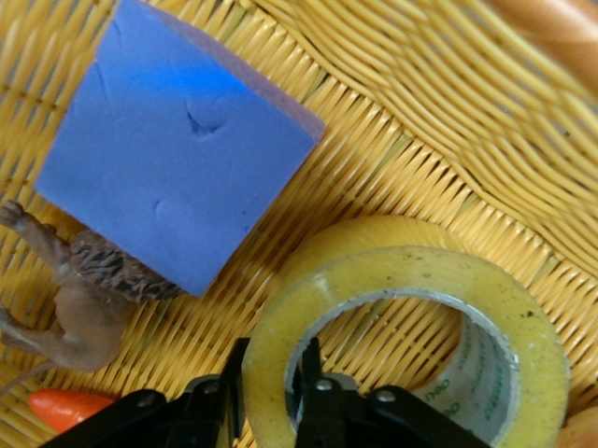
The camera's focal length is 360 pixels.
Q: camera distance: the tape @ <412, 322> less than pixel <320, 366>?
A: No
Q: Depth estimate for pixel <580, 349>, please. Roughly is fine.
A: ~16 cm
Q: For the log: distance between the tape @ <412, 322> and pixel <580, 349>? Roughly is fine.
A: ~7 cm
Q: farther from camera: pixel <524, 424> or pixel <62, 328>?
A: Pixel <62, 328>
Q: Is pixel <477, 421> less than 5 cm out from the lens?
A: No
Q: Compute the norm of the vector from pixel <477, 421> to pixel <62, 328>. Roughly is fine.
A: ~17 cm
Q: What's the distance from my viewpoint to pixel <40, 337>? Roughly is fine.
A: ~15 cm
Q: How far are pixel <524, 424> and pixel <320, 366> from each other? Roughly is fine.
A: ~7 cm
